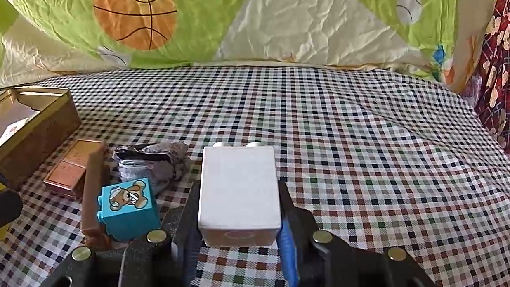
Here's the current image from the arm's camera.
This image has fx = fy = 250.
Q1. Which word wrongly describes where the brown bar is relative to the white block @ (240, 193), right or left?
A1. Right.

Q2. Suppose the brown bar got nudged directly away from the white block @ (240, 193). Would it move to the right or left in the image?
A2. Left.

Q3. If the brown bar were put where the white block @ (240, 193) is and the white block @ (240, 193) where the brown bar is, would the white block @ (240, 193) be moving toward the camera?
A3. No.

